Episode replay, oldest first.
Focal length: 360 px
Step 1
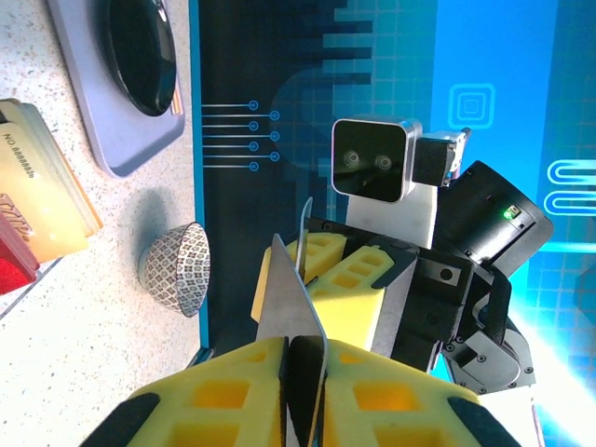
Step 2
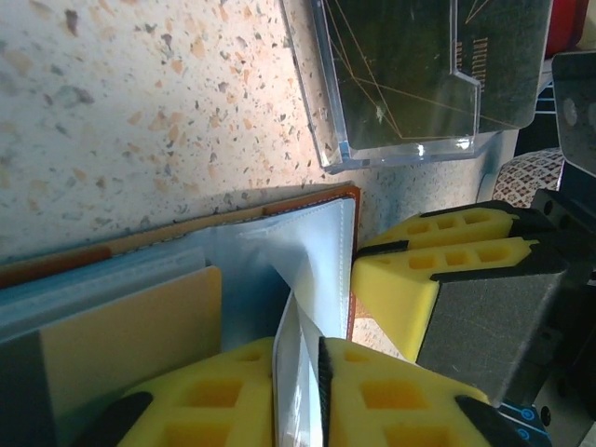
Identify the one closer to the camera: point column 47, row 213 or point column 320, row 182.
That's point column 47, row 213.
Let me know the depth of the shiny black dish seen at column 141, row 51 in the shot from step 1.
Close to 40.3 centimetres.
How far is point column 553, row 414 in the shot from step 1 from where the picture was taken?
Roughly 69.2 centimetres.
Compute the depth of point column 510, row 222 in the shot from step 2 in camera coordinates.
Its depth is about 14.1 centimetres.
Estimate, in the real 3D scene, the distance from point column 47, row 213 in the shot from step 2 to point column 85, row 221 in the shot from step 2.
They're about 0.6 centimetres apart.
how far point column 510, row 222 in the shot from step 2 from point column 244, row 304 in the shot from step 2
Looks like 10.8 centimetres.
